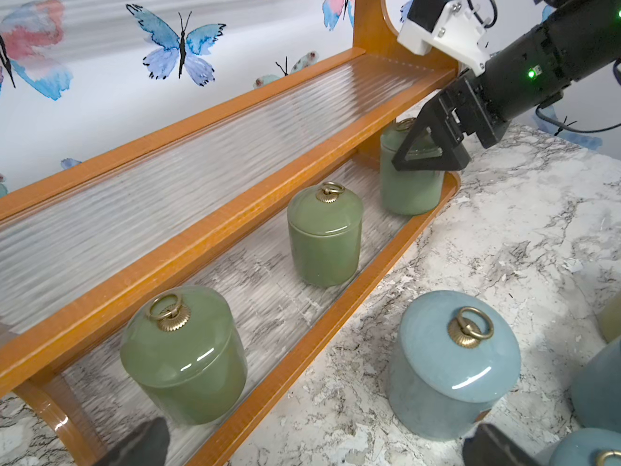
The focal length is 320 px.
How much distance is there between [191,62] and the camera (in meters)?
0.527

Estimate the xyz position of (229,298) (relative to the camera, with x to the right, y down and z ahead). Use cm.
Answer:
(-8.8, 6.9, 34.4)

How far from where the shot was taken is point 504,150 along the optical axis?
0.562 m

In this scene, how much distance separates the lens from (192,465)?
21.5cm

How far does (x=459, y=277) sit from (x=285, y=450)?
0.831 ft

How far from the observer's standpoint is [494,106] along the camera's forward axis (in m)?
0.296

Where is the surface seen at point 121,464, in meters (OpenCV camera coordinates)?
(-0.043, 0.050, 0.070)

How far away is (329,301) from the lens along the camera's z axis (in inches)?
13.33

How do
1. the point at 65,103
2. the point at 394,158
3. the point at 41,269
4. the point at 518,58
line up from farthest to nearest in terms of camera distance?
1. the point at 65,103
2. the point at 394,158
3. the point at 518,58
4. the point at 41,269

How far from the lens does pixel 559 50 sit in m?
0.254

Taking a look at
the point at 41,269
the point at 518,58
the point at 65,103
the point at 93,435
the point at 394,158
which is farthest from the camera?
the point at 65,103

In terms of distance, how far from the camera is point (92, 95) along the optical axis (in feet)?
1.538

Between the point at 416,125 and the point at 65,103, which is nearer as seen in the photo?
the point at 416,125

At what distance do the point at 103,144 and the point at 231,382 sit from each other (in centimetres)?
44.4

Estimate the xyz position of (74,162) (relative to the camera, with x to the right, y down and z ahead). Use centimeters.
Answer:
(-36.0, -9.9, 49.2)

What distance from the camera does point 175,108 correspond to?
0.543 meters

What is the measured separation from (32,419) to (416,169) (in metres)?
0.412

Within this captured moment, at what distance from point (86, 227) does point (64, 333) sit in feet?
0.289

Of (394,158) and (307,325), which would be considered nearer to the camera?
(307,325)

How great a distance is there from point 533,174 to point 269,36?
0.493 metres

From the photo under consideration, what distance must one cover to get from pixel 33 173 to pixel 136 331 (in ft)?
1.358

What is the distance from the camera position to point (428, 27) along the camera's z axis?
0.989ft

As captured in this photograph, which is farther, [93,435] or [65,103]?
[65,103]
